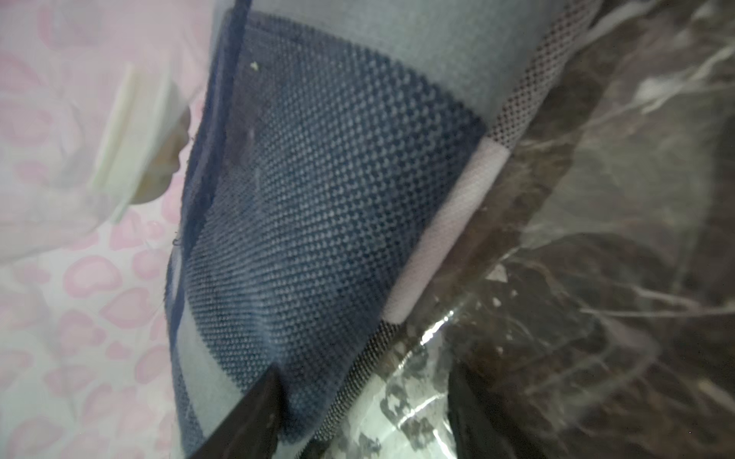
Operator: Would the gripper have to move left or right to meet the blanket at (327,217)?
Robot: left
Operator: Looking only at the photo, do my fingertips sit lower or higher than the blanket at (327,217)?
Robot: lower
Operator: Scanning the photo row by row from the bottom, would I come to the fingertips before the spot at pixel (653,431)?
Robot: no
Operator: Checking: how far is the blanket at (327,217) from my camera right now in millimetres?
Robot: 65 mm
